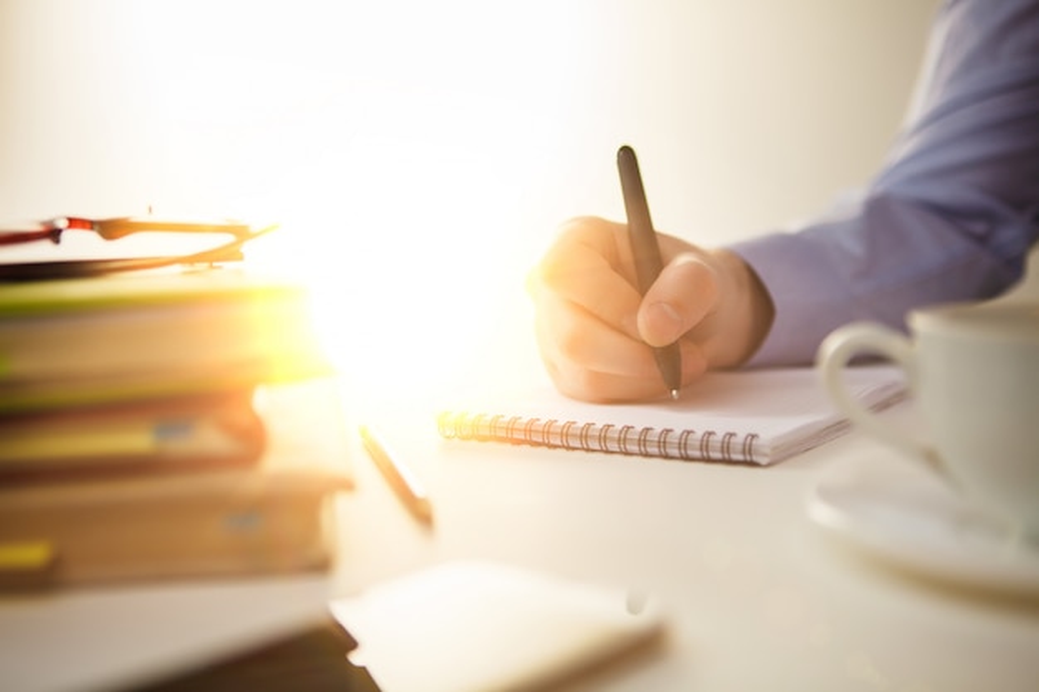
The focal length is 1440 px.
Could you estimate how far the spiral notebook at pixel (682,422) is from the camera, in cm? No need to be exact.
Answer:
Close to 62 centimetres.
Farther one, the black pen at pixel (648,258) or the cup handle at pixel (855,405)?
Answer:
Looks like the black pen.
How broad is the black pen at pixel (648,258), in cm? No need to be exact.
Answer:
1 centimetre, roughly.
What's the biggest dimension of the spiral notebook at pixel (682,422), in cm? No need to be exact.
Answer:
21 centimetres end to end.
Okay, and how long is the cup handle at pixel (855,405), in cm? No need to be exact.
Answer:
Looks like 6 centimetres.
